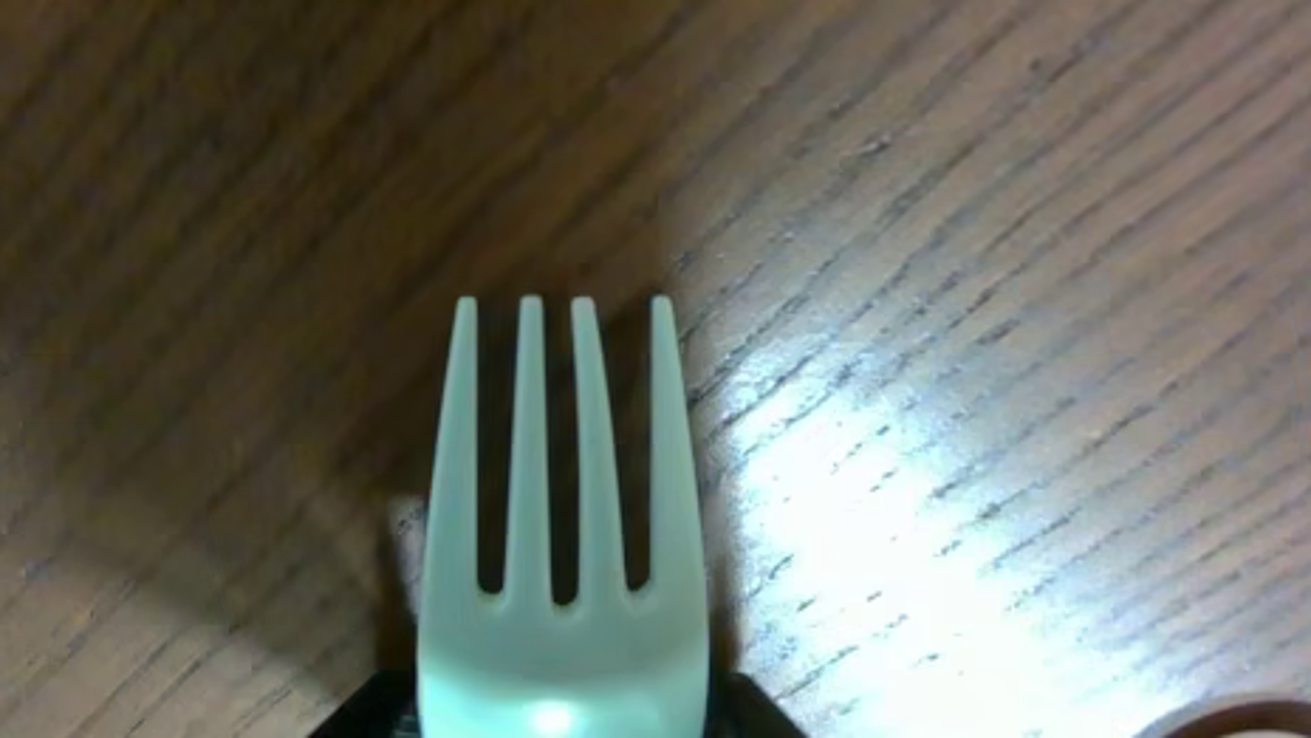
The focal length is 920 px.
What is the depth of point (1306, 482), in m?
0.086
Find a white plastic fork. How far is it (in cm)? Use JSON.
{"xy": [558, 682], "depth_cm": 7.7}
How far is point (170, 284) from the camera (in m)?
0.073
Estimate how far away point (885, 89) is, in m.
0.067
